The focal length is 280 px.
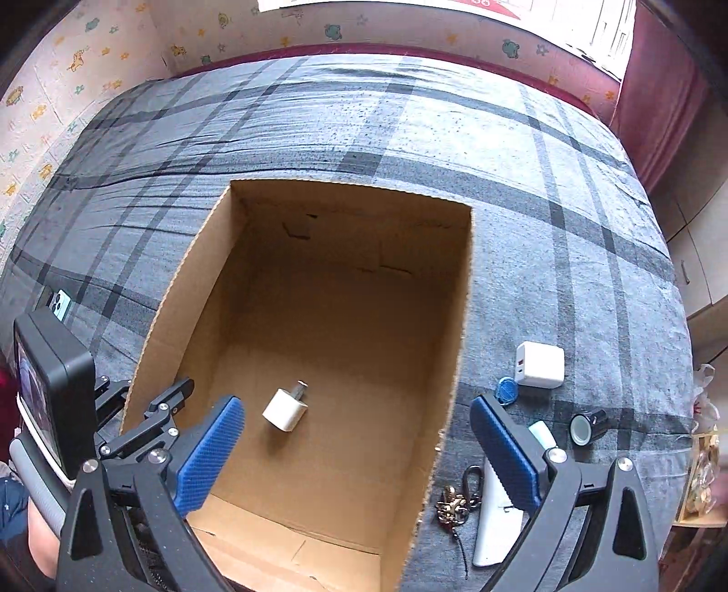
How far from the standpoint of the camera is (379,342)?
27.0cm

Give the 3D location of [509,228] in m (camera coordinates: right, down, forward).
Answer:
(0.199, -0.116, 0.319)

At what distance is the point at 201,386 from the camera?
241 mm

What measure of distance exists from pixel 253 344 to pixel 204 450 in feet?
0.69

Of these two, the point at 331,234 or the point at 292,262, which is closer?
the point at 331,234

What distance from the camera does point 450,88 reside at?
0.46 metres

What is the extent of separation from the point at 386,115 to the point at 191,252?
0.43 meters

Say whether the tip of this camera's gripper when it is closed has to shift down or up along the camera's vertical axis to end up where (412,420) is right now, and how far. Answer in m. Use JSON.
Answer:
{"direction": "down", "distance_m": 0.058}

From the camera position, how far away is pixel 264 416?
0.25 meters

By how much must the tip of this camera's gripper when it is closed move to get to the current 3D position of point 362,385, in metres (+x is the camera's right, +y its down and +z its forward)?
(0.003, 0.027, 0.127)

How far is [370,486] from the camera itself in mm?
221

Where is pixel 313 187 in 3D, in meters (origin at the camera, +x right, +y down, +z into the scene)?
(-0.037, -0.106, 0.213)

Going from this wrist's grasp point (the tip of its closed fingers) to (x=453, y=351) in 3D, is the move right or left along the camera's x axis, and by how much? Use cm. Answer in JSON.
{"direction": "right", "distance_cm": 6.1}

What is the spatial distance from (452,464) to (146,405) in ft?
0.88

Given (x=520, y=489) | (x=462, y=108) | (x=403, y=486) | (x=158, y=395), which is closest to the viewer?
(x=520, y=489)

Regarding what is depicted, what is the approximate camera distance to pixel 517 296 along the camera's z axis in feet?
0.93

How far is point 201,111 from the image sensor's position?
1.621 ft

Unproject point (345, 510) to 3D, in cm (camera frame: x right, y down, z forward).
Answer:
(-1.2, 17.7, 21.3)

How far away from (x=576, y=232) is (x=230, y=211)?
45.8 centimetres

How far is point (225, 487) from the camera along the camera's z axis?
0.22 m

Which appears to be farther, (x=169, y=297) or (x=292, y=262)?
(x=292, y=262)

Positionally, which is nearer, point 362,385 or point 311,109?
point 362,385

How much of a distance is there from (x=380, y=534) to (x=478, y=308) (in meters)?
0.25

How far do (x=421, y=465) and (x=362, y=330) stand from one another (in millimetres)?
141

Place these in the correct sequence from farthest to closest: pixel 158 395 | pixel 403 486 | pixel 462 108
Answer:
pixel 462 108, pixel 403 486, pixel 158 395

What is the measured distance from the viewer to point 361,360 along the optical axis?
0.870 ft

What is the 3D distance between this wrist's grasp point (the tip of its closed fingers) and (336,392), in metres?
0.13
